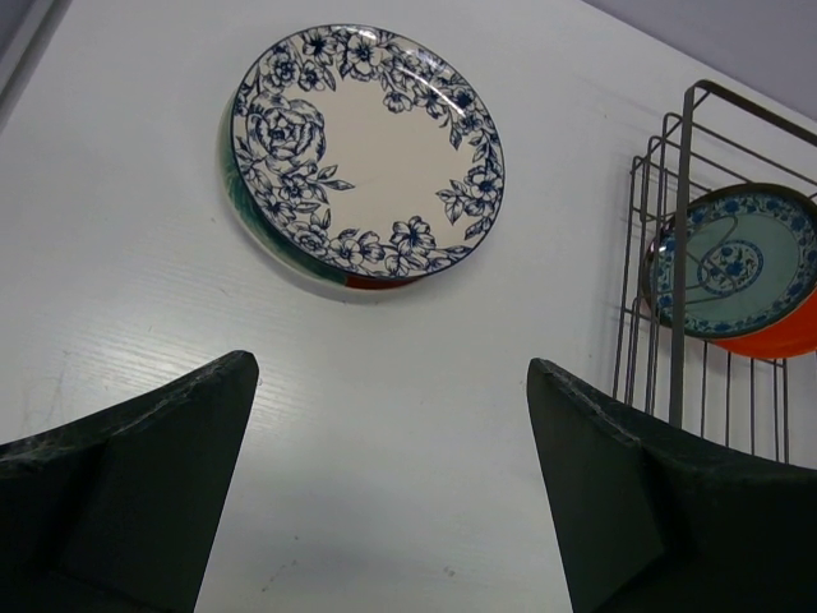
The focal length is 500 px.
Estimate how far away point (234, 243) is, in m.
0.38
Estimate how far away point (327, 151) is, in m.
0.38
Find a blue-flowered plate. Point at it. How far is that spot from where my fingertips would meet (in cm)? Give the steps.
Where the fingertips would meet: at (388, 367), depth ≈ 14.9 cm
Blue-flowered plate: at (367, 150), depth ≈ 39.6 cm
Forward = object depth − fingertip depth = 39.6 − 14.9 = 24.7 cm
Right of the fingertips ≈ -2.7 cm
Down from the fingertips ≈ -14.4 cm
Distance = √(forward² + right² + down²) = √(24.7² + (-2.7)² + (-14.4)²) = 28.7 cm
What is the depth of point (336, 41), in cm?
39.9
